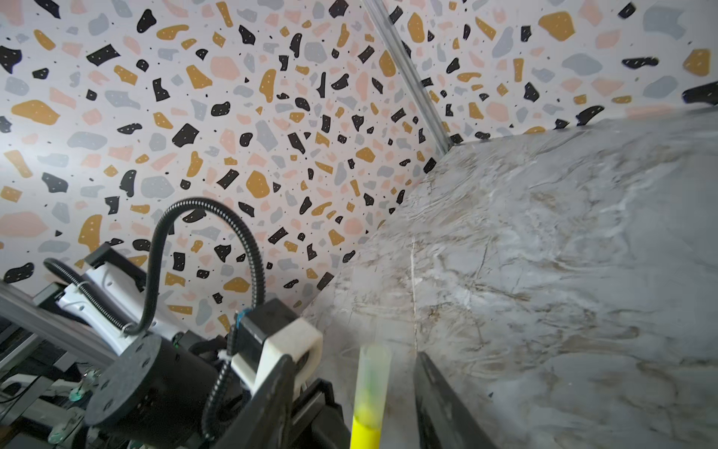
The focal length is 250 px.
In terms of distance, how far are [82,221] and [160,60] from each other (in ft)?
1.191

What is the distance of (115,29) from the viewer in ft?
1.705

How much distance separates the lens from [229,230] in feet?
2.120

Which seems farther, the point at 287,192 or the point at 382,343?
the point at 287,192

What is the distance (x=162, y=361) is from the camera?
18.0 centimetres

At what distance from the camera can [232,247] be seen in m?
0.654

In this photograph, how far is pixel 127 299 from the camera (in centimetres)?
31.3

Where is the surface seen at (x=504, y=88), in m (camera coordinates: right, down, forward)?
(0.363, -0.300, 0.605)

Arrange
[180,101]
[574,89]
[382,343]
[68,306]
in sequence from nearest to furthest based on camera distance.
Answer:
[68,306], [382,343], [574,89], [180,101]

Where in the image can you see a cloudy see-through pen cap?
(373, 378)

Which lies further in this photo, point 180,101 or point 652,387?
point 180,101

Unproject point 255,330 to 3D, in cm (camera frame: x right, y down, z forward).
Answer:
(-5.8, 6.0, 14.9)

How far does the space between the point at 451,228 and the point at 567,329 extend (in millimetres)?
266

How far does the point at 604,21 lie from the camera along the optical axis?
41.6 centimetres

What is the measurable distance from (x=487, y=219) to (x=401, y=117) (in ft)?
1.460

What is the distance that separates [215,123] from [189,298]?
407 mm

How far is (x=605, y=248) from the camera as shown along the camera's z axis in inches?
12.70

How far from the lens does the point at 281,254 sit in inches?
27.69
